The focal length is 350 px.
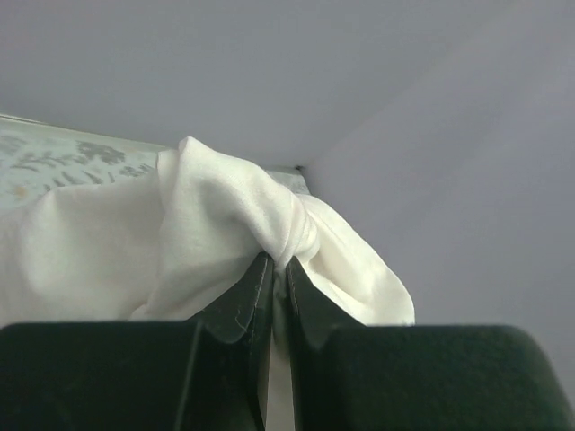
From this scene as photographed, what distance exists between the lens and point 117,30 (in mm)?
494

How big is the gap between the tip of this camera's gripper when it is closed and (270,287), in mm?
47

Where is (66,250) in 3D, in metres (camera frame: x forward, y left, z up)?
(0.150, 0.092, -0.013)

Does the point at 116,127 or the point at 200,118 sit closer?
the point at 116,127

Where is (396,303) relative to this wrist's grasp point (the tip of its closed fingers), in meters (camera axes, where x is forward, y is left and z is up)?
(0.018, -0.057, -0.022)

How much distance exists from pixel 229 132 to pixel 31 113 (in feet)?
1.20

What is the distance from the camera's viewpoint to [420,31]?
27.11 inches

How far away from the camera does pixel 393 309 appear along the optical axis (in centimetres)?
16.6

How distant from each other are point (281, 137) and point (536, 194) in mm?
554

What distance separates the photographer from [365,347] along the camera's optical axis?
0.104 feet

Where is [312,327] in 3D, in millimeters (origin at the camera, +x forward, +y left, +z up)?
(72, -7, -22)

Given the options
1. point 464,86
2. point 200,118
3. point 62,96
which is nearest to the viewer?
point 62,96

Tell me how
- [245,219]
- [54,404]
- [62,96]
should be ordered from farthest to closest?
[62,96], [245,219], [54,404]

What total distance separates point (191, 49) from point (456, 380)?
624 millimetres

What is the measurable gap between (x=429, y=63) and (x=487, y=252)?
1.436ft

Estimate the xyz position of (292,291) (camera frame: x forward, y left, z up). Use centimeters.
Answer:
(10.0, -0.3, -2.1)

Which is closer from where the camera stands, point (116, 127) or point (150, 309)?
point (150, 309)

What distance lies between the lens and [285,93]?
73.1 cm

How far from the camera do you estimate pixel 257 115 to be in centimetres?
76.4

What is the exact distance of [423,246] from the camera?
821 millimetres

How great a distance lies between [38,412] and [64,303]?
5.52 inches

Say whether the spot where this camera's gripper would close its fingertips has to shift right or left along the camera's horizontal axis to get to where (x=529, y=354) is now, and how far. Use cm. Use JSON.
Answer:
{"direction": "right", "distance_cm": 2.5}

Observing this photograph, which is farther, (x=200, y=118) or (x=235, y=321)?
(x=200, y=118)

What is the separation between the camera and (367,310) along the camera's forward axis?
15.8 cm

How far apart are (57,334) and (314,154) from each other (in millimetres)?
1013

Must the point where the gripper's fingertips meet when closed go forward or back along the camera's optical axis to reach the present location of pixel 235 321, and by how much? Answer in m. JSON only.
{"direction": "back", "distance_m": 0.072}

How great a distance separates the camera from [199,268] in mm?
135
